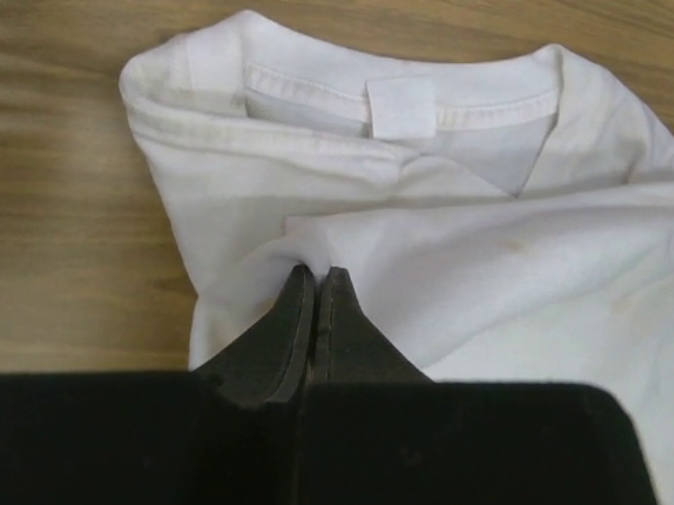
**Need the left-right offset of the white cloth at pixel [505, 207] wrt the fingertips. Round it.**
Maybe 0.07 m to the right.

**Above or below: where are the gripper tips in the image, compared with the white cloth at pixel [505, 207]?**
The gripper tips appear below the white cloth at pixel [505, 207] in the image.

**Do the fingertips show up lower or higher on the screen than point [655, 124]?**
The fingertips are lower in the photo.

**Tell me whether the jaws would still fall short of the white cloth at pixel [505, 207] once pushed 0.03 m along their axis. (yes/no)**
Yes

